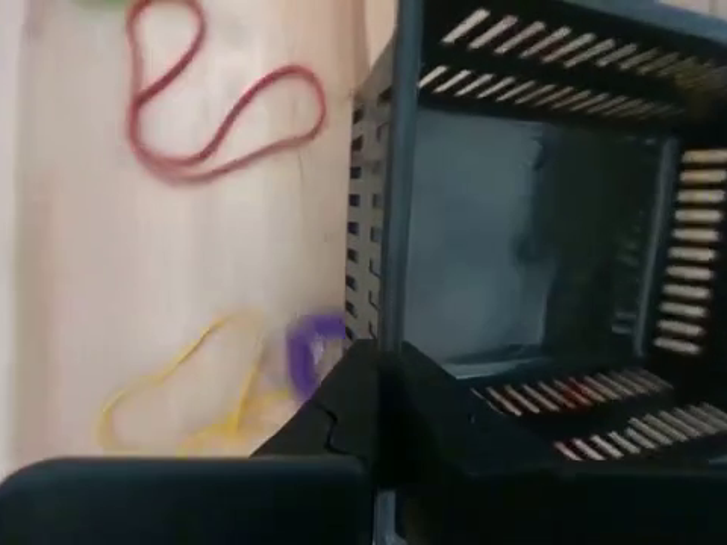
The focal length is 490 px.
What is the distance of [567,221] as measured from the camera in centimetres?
22.4

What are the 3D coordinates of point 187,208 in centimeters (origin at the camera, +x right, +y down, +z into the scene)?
(-6.8, -2.5, 18.6)

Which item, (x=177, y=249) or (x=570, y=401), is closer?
(x=177, y=249)

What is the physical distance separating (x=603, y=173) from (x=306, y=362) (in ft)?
0.521

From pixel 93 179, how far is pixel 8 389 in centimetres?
8.0

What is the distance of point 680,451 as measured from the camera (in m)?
0.175

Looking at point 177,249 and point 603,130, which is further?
point 603,130

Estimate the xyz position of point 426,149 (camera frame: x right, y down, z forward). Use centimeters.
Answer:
(2.5, -5.0, 20.2)

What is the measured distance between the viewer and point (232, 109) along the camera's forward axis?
0.196 m

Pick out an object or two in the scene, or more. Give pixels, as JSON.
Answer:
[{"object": "yellow band", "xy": [188, 397]}]

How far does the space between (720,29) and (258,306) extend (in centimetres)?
17.0

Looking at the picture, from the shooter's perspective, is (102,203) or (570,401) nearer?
(102,203)

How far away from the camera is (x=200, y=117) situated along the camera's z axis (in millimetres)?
192

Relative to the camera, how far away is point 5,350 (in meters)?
0.164

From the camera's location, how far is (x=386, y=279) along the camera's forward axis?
0.328ft

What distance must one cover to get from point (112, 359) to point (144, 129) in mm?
88

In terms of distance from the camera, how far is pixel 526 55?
159mm

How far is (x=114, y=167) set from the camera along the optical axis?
182mm
